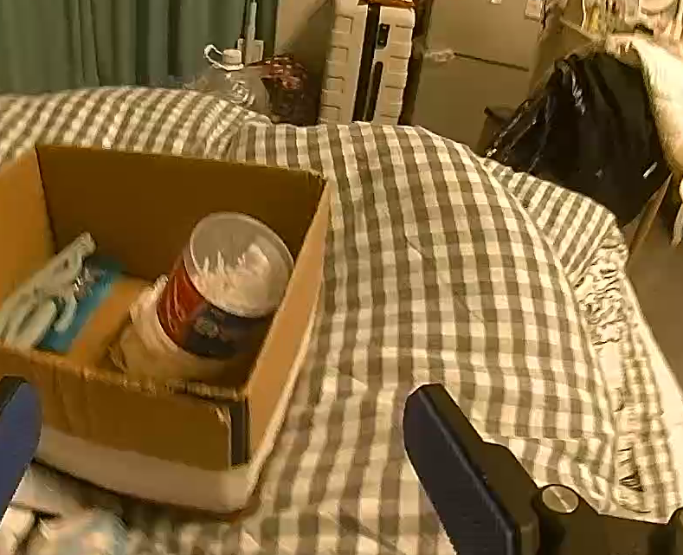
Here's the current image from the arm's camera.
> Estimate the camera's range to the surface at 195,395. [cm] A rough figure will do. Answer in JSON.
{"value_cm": 19}
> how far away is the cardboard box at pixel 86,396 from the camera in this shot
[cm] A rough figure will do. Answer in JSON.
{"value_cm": 19}
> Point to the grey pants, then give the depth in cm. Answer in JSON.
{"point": null, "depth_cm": null}
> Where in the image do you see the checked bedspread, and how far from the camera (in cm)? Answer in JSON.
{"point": [441, 267], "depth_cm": 37}
